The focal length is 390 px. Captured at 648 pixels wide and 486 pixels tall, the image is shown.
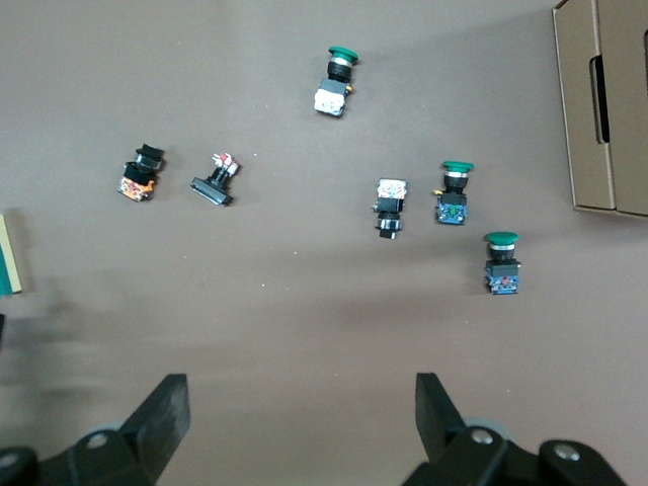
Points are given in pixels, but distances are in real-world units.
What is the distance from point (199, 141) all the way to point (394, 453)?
535 mm

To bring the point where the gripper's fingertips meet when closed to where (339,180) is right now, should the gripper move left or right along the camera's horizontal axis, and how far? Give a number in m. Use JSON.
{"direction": "right", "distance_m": 0.028}

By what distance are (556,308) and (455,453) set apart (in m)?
0.51

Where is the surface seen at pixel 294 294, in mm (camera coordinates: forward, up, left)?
(560, -71, 46)

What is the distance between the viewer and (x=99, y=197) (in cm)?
56.7

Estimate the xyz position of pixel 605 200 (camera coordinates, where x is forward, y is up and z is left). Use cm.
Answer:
(43.0, 4.8, -31.0)

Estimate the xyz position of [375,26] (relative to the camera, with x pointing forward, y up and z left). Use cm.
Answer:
(48.9, 27.4, -6.1)

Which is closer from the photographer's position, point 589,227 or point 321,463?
point 589,227

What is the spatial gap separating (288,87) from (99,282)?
0.40 m

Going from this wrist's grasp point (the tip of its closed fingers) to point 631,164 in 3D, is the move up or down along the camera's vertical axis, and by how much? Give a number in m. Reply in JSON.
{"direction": "up", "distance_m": 0.138}

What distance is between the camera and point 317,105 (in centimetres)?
48.9

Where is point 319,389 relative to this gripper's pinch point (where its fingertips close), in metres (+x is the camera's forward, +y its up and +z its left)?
(0.417, -0.155, 0.000)

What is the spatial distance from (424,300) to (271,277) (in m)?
0.22

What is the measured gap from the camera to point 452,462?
0.310 feet

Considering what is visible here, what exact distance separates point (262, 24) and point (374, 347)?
1.513ft

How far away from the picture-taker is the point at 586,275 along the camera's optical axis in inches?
20.19

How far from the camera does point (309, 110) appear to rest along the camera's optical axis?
20.28 inches

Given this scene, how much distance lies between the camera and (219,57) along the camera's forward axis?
516 millimetres

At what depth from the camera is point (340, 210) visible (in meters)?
0.53

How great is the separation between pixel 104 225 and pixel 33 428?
380 millimetres

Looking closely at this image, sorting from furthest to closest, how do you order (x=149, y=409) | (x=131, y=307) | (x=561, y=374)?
(x=131, y=307), (x=561, y=374), (x=149, y=409)

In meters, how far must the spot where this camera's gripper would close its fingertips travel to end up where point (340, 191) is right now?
0.39

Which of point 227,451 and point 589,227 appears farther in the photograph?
point 227,451

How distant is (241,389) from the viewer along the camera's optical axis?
1.950ft

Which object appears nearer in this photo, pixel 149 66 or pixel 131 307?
pixel 149 66

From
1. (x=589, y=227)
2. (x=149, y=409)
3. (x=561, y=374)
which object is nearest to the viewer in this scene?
(x=149, y=409)

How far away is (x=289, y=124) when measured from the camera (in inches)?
20.49
